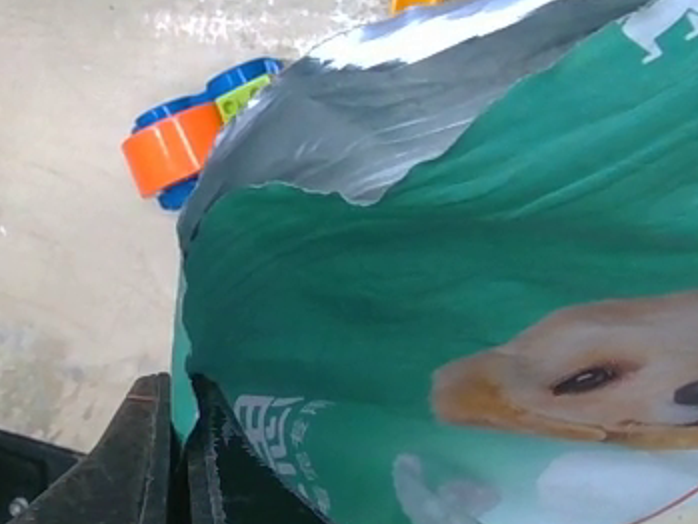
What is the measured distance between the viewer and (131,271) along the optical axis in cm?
52.1

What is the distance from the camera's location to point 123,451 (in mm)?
107

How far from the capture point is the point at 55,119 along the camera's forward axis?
0.515m

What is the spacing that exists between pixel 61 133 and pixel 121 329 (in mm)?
127

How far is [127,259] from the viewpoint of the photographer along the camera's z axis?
0.520 metres

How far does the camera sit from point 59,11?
1.642ft

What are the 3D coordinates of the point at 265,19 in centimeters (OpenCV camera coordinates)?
(-4.6, -13.0, 46.8)

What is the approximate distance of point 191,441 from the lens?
114 mm

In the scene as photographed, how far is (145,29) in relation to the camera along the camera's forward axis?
488mm

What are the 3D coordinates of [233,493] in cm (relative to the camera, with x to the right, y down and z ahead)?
(-1.3, 2.6, 9.7)

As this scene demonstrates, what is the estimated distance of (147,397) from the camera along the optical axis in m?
0.136

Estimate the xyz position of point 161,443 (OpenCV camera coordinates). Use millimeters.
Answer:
(-25, 24, 112)

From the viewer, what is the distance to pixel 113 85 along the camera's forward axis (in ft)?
1.642
